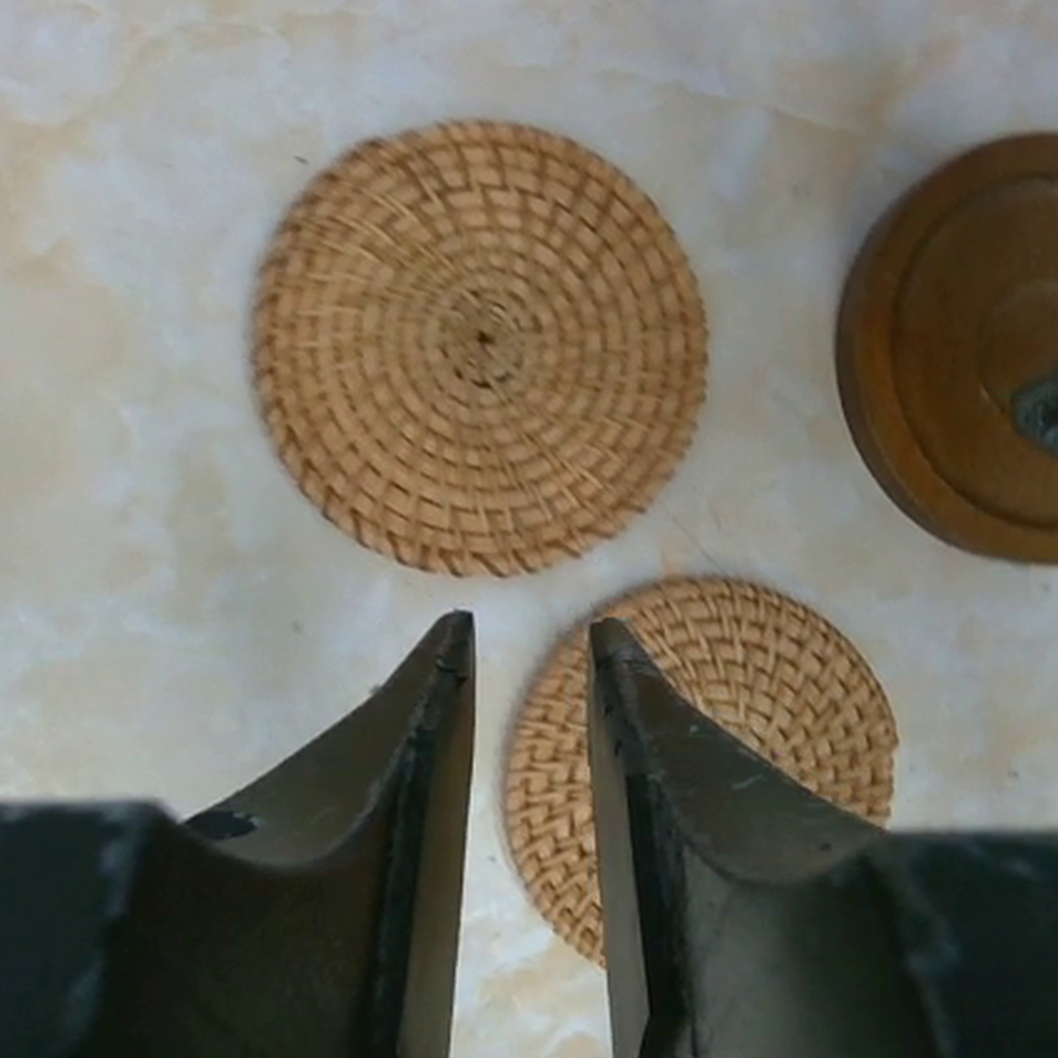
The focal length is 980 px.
Operator: The brown coaster at pixel (1041, 245) and the woven coaster at pixel (481, 319): distance?
Robot: 145 mm.
Operator: What's the actual width across the woven coaster at pixel (481, 319)?
Robot: 107 mm.
Operator: Depth estimate for the woven coaster at pixel (481, 319), please.
Robot: 229 mm.
